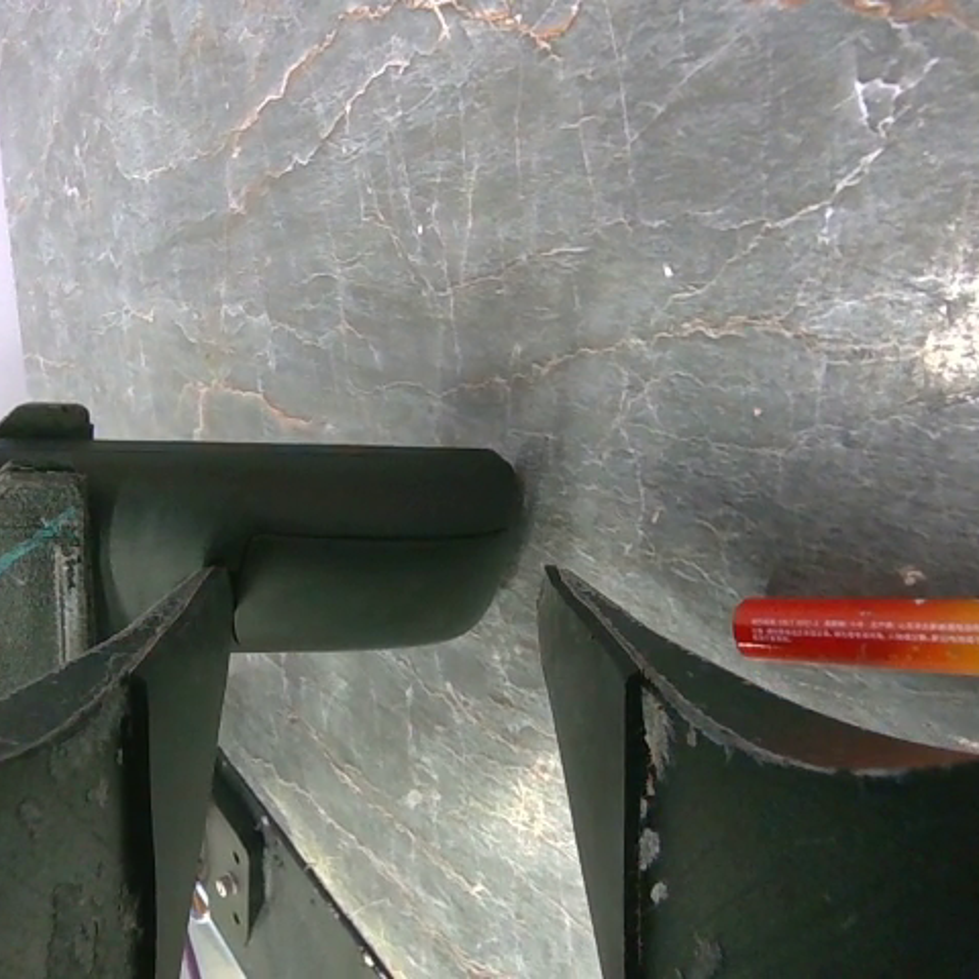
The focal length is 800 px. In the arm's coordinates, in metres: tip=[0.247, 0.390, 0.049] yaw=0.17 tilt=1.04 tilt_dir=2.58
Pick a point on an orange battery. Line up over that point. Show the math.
Orange battery: at (975, 637)
Spot straight below the gripper: (421, 577)
Gap right in the picture ≈ 0.084 m
Gap up in the picture ≈ 0.010 m, after correcting for the viewing angle (in raw pixels, the point is below the landing spot)
Picture right, in the arm's axes = (cos(yaw), sin(yaw)) = (cos(0.17), sin(0.17)) = (0.986, 0.169)
Picture up, in the arm's axes = (-sin(yaw), cos(yaw)) = (-0.169, 0.986)
Move = gap right * picture right + gap up * picture up = 0.084 * (0.986, 0.169) + 0.010 * (-0.169, 0.986) = (0.081, 0.024) m
Goal = tip + move = (0.247, 0.390) + (0.081, 0.024) = (0.328, 0.414) m
Length of the move = sqrt(0.081^2 + 0.024^2) = 0.084 m
Lined up already (within 0.02 m)? 0.084 >= 0.02, so no
